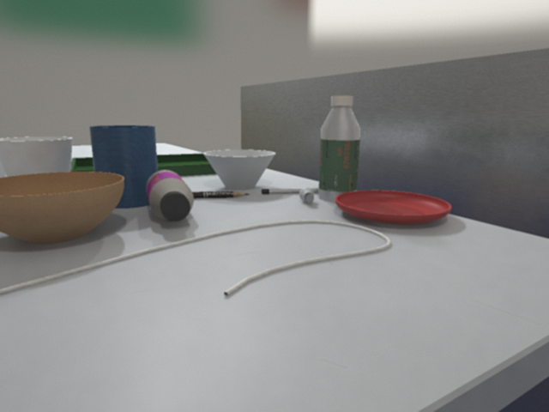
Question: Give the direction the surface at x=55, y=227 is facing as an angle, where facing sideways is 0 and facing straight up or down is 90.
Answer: 42 deg

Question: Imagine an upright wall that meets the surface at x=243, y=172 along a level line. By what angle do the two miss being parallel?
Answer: 32 deg

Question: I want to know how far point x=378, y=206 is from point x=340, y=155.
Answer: 8.6 cm

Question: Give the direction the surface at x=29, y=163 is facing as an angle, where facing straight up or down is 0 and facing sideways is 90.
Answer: 81 deg

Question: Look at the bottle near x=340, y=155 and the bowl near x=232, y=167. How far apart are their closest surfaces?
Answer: 8.2 cm

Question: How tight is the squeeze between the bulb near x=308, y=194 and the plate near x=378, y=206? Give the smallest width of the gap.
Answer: 3.2 cm

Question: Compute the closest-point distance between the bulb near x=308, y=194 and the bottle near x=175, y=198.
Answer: 15.2 cm

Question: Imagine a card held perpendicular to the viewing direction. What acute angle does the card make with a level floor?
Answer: 76 deg

